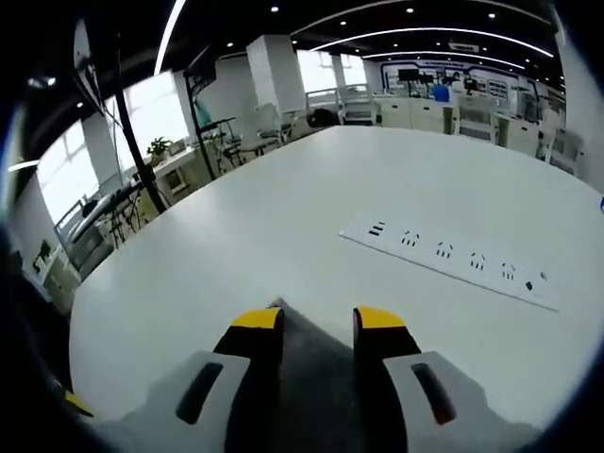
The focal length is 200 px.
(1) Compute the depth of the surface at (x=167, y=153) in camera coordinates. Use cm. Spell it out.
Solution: Two hundred fifteen centimetres
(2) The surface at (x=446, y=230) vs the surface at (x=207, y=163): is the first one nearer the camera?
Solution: Yep
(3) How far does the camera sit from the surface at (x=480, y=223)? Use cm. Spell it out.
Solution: Nineteen centimetres
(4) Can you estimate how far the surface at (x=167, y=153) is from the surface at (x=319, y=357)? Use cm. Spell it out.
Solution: Three hundred five centimetres
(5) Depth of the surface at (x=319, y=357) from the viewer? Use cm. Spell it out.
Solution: Twelve centimetres
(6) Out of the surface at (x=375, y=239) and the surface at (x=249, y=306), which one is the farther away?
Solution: The surface at (x=375, y=239)
